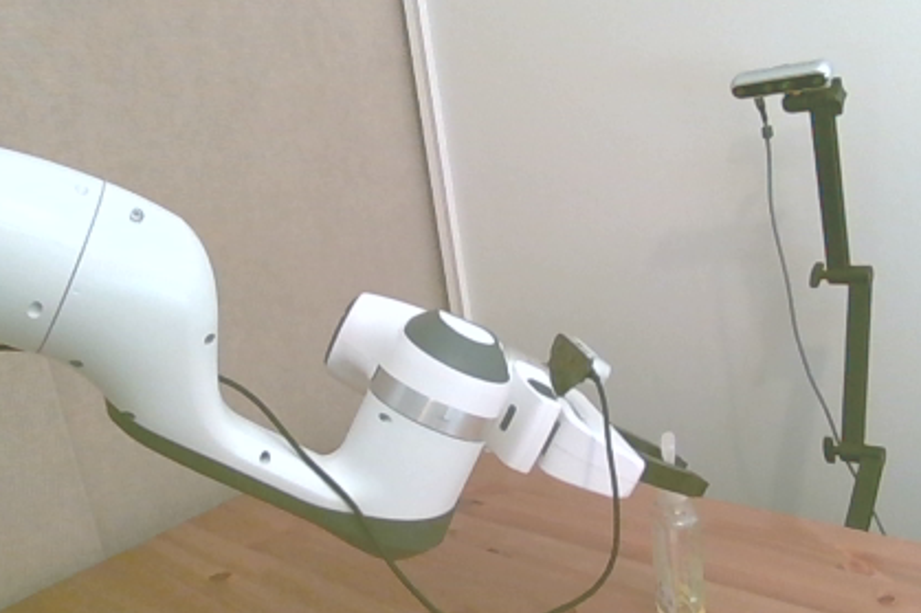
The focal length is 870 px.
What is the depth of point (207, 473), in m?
0.539
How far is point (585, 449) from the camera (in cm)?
66.7
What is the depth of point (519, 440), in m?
0.671
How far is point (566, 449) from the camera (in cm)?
66.8
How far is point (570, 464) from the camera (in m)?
0.669
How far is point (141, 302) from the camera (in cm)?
46.5
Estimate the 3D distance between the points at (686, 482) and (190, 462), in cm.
42.9
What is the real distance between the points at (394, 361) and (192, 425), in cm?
14.8
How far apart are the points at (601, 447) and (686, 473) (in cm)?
13.5
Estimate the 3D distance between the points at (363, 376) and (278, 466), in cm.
13.5
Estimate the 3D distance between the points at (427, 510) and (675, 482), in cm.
25.6
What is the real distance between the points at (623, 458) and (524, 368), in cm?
11.2
